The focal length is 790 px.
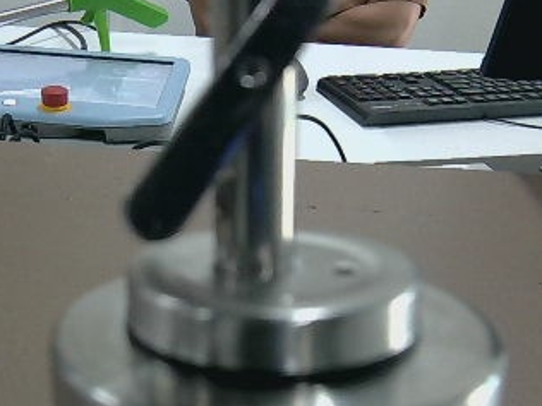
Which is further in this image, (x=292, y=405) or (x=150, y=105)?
(x=150, y=105)

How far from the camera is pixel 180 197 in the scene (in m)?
0.206

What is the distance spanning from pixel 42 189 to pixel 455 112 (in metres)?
0.618

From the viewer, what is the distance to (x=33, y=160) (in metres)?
0.552

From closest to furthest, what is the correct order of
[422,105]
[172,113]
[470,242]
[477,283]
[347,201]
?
[477,283] < [470,242] < [347,201] < [172,113] < [422,105]

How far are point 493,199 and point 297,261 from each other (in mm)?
359

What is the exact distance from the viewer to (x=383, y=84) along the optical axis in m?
1.048

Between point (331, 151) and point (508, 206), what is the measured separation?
0.336 m

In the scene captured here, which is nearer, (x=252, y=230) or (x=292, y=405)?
(x=292, y=405)

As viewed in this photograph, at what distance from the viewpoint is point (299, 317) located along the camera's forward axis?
21.0cm

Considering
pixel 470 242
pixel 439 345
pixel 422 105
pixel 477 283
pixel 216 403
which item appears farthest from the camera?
pixel 422 105

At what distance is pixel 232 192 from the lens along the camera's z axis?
0.223 meters

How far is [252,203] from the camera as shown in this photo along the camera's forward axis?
0.223 metres

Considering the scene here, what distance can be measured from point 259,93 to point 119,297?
101 mm

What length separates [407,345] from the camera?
0.257 meters

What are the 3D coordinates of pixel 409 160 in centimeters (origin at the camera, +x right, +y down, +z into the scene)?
(14.7, -4.5, 88.5)

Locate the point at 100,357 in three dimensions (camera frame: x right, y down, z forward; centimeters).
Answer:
(-5.1, 4.6, 23.0)

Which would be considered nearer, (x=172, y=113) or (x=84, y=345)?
(x=84, y=345)

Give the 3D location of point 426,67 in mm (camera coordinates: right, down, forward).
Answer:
(219, -191, 1188)

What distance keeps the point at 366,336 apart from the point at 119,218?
11.62 inches

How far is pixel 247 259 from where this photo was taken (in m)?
0.228

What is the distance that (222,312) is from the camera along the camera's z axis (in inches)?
8.22

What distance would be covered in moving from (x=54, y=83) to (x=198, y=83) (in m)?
0.202
